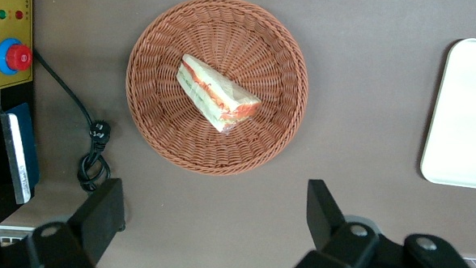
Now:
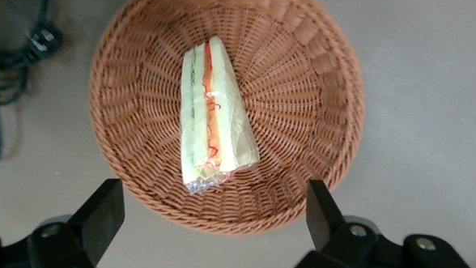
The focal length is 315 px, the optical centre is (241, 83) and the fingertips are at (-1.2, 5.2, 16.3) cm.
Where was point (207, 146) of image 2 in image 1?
[217, 105]
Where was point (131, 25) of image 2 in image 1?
[137, 83]
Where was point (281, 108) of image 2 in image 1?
[255, 74]
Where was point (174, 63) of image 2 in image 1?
[175, 87]
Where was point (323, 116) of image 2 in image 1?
[282, 69]
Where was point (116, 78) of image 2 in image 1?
[151, 118]
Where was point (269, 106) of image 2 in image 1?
[247, 75]
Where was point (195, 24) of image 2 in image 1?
[170, 57]
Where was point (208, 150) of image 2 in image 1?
[219, 107]
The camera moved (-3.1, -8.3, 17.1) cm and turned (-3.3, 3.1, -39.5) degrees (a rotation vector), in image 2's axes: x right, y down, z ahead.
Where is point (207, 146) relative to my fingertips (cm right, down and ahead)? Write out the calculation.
In image 1: (217, 105)
Lens distortion: small
With the camera's turn undone = (217, 105) rotated by (3.3, -3.1, 39.5) degrees = (199, 62)
Parallax in y = 62 - 146 = -84 px
Pixels from centre = 62 - 83 = -21 px
Depth = (focal length * move down - pixels from centre * move ahead) / parallax = (315 * (-8.3) - (-21) * 17.1) / (-84) = (-2614.5 - (-359.1)) / (-84) = -2255.4 / (-84) = 26.9 cm
Right of the camera = (x - centre x) * depth / focal length = (207 - 241) * 26.9 / 315 = -2.9 cm
Down from the camera = (y - centre y) * depth / focal length = (146 - 83) * 26.9 / 315 = 5.4 cm
From the fingertips = (right, down, depth) - fingertips = (-2.9, 5.4, 26.9) - (-1.2, 5.2, 16.3) = (-1.7, 0.2, 10.6) cm
Between the fingers? no
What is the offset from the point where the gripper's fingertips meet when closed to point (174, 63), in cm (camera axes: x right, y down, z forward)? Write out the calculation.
In image 1: (175, 87)
Lens distortion: small
With the camera's turn undone = (175, 87) rotated by (3.3, -3.1, 39.5) degrees = (177, 21)
Parallax in y = 21 - 63 = -42 px
Pixels from centre = 21 - 83 = -62 px
Depth = (focal length * move down - pixels from centre * move ahead) / parallax = (315 * (-8.3) - (-62) * 17.1) / (-42) = (-2614.5 - (-1060.2)) / (-42) = -1554.3 / (-42) = 37.0 cm
Right of the camera = (x - centre x) * depth / focal length = (174 - 241) * 37.0 / 315 = -7.9 cm
Down from the camera = (y - centre y) * depth / focal length = (63 - 83) * 37.0 / 315 = -2.3 cm
From the fingertips = (right, down, depth) - fingertips = (-7.9, -2.3, 37.0) - (-1.2, 5.2, 16.3) = (-6.7, -7.5, 20.7) cm
Between the fingers? no
